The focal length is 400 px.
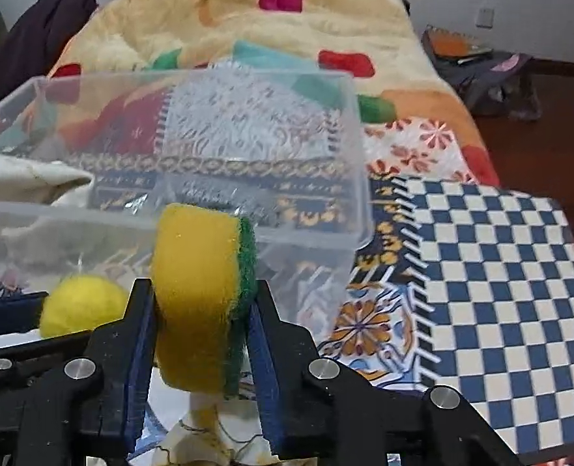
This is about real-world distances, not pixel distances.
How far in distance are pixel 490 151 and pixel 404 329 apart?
124.6 cm

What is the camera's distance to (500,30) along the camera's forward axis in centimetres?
148.2

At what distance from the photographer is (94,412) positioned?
0.215 ft

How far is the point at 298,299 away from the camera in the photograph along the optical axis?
0.17 meters

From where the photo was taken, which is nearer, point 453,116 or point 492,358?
point 492,358

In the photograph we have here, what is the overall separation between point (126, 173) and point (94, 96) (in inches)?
2.69

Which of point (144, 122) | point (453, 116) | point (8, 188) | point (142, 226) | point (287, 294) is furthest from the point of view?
point (453, 116)

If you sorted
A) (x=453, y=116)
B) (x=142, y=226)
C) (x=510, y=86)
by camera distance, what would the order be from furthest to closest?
(x=510, y=86)
(x=453, y=116)
(x=142, y=226)

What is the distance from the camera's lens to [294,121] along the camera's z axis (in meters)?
0.34

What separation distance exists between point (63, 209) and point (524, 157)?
1.42 metres

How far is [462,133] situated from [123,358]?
1.482 ft

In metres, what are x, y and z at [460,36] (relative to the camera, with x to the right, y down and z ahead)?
(0.723, -0.732, 1.349)

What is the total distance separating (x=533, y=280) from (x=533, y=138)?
1356mm

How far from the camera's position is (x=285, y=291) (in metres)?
0.17

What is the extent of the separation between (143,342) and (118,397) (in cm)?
2.0

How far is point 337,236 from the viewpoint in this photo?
145mm

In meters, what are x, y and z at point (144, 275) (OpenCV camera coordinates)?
(-0.062, 0.020, 0.170)

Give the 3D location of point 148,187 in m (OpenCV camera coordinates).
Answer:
(-0.100, -0.033, 0.281)

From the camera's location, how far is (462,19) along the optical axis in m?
1.46

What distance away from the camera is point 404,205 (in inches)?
10.48

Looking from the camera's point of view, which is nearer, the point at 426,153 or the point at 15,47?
the point at 426,153

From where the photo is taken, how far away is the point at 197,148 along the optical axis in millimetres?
324

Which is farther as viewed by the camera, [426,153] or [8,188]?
[426,153]
